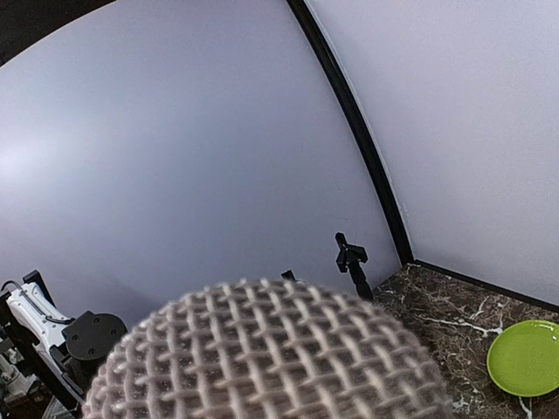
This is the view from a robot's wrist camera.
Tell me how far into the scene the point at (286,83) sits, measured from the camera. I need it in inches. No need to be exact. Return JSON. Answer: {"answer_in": 26}
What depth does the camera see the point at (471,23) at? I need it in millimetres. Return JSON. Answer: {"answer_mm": 320}
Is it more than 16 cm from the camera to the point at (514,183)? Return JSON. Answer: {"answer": true}
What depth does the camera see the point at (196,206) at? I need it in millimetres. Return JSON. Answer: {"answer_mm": 631}
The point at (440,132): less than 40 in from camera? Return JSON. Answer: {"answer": true}
